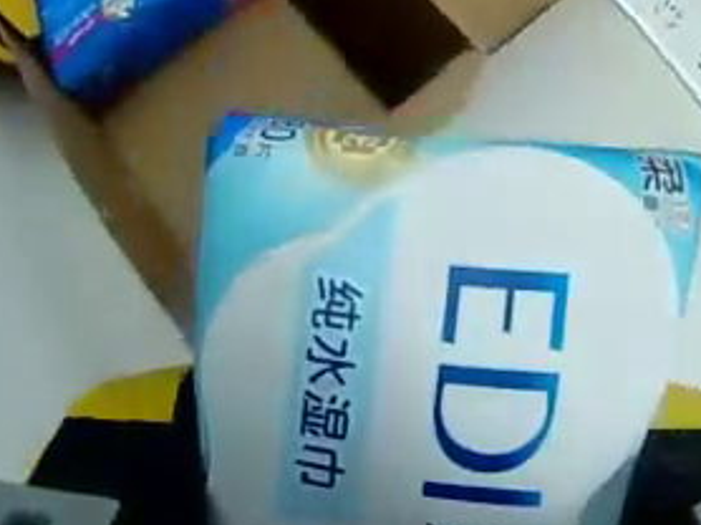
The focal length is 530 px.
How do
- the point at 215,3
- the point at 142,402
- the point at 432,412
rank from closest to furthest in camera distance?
the point at 432,412
the point at 142,402
the point at 215,3

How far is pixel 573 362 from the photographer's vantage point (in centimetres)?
7.2

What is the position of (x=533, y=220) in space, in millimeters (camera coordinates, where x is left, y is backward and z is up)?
(-26, -74, 5)

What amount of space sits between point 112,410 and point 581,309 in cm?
8.4

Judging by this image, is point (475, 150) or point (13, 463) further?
point (13, 463)

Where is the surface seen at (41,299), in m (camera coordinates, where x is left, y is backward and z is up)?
(0.183, -0.281, -0.030)

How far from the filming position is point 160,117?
0.28 metres

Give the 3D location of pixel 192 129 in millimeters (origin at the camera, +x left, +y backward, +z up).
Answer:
(87, -276, 69)

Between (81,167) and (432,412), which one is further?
(81,167)

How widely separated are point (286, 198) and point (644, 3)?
0.33 metres

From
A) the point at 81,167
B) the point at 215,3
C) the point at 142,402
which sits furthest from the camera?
the point at 215,3

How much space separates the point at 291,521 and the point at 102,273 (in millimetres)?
241

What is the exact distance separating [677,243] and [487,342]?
0.108 ft

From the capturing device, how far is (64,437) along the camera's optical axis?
0.271 feet

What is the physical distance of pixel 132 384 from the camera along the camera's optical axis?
0.333 feet

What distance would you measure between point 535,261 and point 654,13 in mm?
317

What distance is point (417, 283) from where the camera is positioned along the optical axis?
0.08m

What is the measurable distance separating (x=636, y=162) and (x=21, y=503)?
10.8 cm

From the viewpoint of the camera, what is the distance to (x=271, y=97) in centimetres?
27.7

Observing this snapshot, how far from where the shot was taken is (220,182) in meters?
0.09

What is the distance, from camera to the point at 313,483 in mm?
80

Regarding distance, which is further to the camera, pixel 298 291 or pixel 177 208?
pixel 177 208

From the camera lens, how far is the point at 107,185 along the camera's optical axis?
225mm
